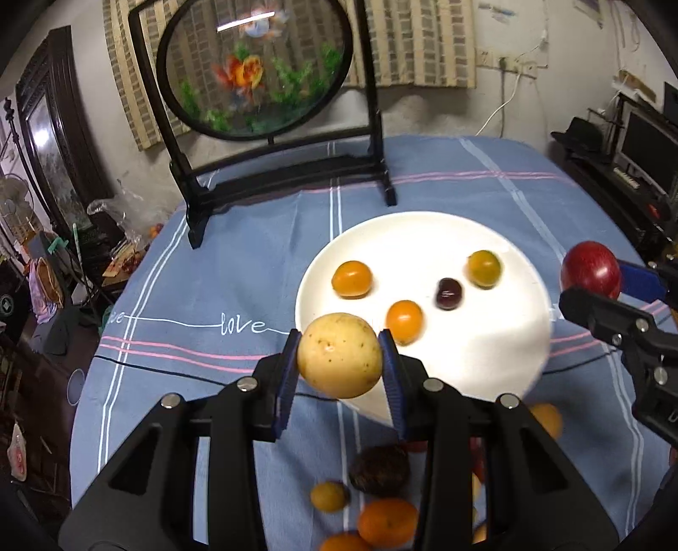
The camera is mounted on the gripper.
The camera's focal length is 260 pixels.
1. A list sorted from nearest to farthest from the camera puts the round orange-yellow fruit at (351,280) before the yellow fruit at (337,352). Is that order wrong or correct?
wrong
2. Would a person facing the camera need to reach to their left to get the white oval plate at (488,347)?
yes
